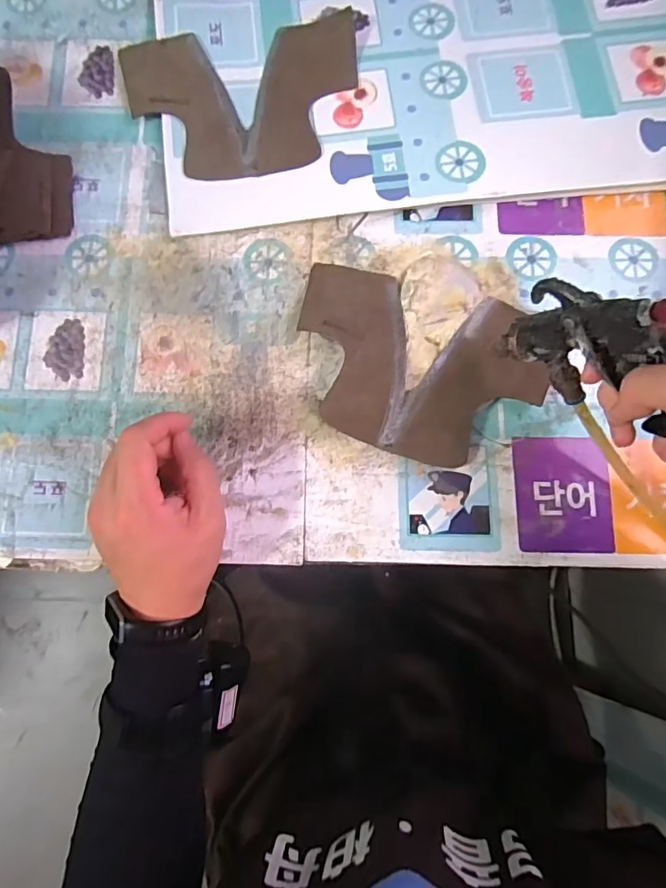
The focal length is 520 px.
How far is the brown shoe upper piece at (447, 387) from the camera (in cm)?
39.0
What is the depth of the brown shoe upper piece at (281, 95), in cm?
44.0
